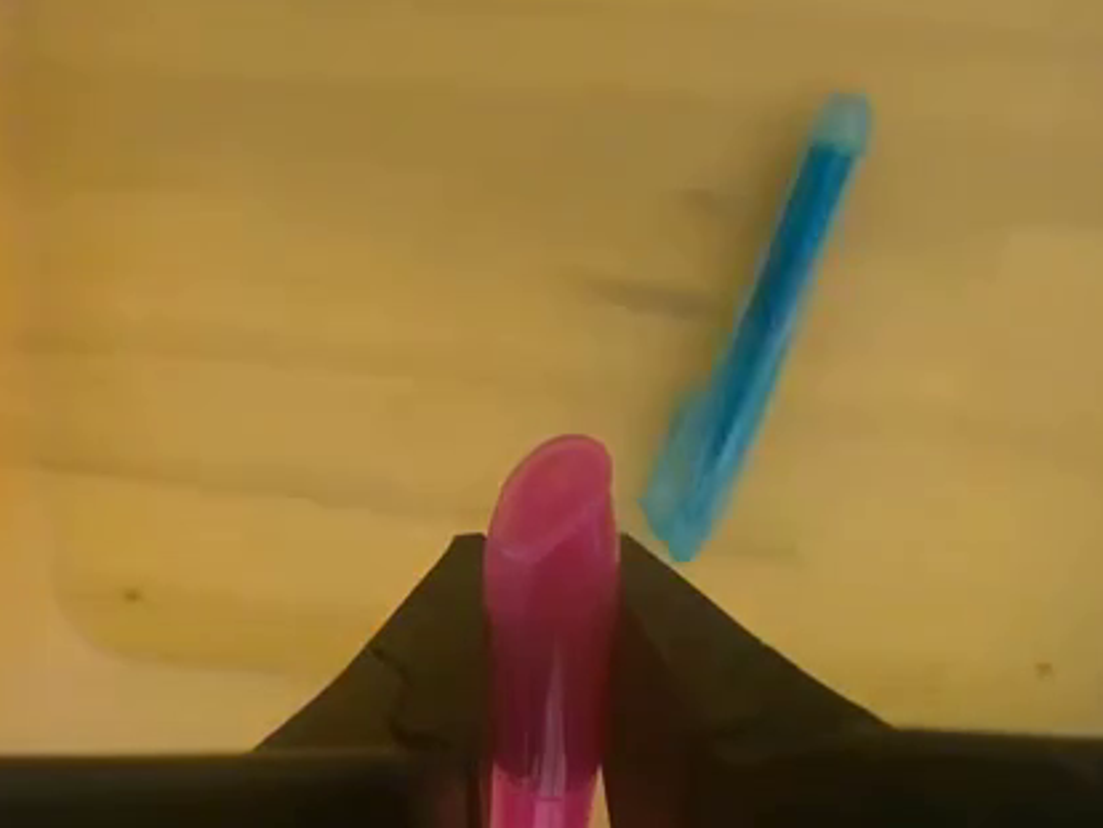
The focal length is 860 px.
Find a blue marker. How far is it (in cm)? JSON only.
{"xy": [718, 419], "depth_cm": 16.8}
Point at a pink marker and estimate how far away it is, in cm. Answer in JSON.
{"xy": [558, 701], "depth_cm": 8.5}
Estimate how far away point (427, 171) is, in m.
0.163
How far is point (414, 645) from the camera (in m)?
0.074
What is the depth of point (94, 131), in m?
0.164
